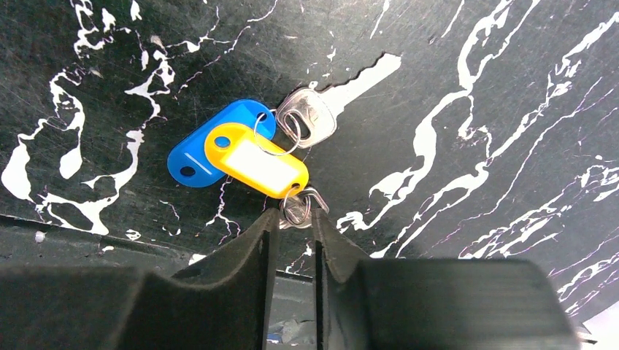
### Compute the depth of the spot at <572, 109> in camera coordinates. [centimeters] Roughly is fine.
Around 16 centimeters.

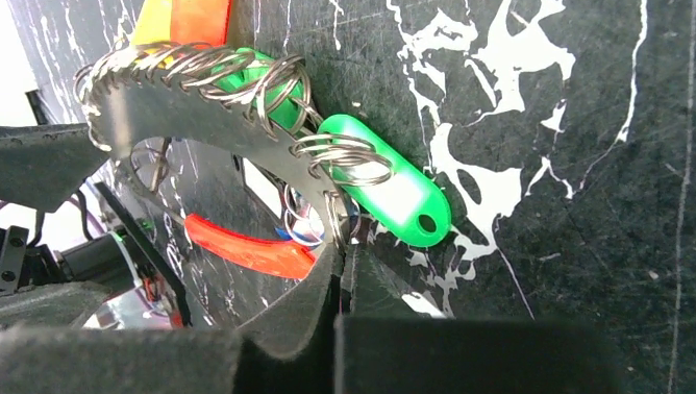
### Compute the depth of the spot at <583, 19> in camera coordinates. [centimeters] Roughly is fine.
Around 8 centimeters.

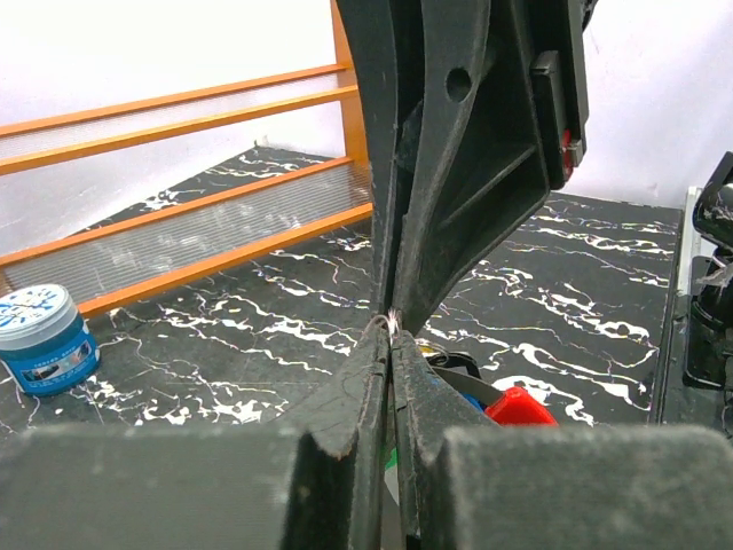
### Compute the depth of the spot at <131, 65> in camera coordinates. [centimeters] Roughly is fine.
Around 75 centimeters.

